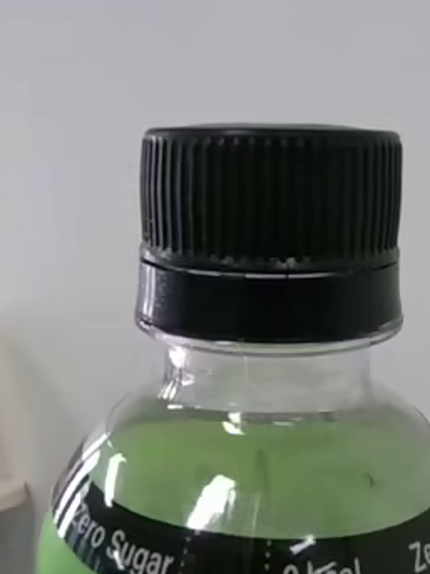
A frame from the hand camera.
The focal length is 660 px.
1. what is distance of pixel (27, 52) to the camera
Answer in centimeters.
Roughly 60.8 centimeters from the viewpoint.
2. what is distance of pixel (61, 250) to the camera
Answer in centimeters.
Roughly 63.6 centimeters from the viewpoint.
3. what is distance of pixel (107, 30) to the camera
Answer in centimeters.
Roughly 52.8 centimeters from the viewpoint.
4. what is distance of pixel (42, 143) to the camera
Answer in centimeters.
Roughly 62.2 centimeters from the viewpoint.
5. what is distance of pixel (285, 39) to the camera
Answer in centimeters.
Roughly 40.8 centimeters from the viewpoint.
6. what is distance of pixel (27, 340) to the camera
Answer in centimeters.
Roughly 71.3 centimeters from the viewpoint.
